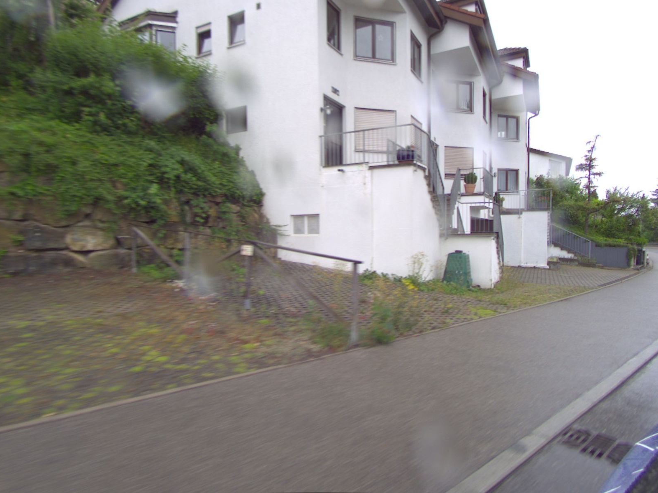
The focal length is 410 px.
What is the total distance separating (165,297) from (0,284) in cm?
296

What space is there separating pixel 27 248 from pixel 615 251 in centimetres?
2564

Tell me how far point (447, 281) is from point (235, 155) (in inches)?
287

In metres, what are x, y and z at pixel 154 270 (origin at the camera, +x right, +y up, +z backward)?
(-3.76, -0.49, -8.75)

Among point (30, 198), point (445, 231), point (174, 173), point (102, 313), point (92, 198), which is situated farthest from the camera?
point (445, 231)

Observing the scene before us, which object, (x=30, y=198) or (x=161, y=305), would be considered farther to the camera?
(x=30, y=198)

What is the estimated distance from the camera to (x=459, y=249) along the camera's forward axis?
39.2 ft

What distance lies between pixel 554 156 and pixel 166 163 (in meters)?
34.5

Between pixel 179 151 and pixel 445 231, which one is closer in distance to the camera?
pixel 179 151

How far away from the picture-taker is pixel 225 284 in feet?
27.0

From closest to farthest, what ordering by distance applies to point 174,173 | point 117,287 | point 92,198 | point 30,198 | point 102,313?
point 102,313 < point 117,287 < point 30,198 < point 92,198 < point 174,173

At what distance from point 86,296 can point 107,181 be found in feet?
10.5

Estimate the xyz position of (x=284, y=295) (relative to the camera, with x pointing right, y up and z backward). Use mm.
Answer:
(-819, -875, -7557)

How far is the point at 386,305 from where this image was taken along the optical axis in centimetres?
757

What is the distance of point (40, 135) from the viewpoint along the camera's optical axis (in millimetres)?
8424

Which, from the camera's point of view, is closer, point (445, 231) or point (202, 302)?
point (202, 302)

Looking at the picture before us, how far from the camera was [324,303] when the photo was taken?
7332 mm

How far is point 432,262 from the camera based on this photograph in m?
11.8

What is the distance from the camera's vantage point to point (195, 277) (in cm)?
857

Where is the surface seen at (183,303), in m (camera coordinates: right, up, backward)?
(-2.35, -0.88, -6.56)

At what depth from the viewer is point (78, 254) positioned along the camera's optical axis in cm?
836

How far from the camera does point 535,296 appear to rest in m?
10.5

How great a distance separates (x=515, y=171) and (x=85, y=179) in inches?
839
